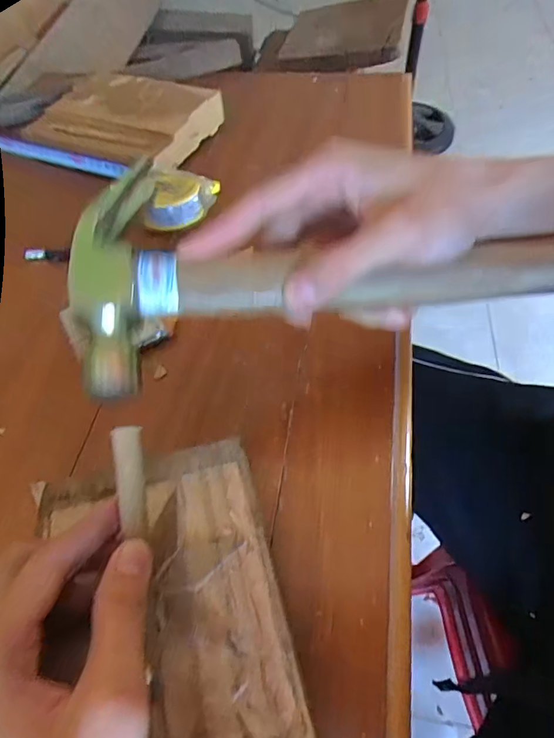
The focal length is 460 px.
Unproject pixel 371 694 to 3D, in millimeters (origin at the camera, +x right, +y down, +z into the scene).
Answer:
(46, 158, 223)

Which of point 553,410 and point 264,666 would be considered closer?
point 264,666

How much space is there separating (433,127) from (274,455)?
1771 millimetres

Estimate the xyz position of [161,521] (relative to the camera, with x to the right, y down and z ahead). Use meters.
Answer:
(-0.058, 0.077, 0.231)

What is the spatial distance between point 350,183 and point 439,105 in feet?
5.815

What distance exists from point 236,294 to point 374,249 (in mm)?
70

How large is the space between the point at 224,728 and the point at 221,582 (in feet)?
0.176

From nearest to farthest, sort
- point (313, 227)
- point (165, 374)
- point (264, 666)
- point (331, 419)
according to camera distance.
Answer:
point (264, 666) < point (313, 227) < point (331, 419) < point (165, 374)

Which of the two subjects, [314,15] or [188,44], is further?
[188,44]

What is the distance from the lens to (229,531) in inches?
8.85

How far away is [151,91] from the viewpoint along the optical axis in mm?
483

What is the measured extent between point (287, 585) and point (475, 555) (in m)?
0.273

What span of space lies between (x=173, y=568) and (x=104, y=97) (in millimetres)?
477

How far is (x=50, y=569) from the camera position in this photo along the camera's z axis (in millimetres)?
175

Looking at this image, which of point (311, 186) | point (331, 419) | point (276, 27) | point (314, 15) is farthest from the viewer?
point (276, 27)

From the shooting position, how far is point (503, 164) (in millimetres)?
241

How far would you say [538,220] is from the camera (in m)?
0.250

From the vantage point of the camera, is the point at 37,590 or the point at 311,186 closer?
the point at 37,590

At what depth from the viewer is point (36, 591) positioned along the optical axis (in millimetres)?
168

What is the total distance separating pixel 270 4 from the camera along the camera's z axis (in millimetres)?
1313

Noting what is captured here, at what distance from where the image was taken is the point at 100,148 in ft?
1.475

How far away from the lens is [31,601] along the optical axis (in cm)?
16.5

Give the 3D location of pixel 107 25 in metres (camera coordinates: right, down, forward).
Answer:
(-0.397, -0.805, 1.075)
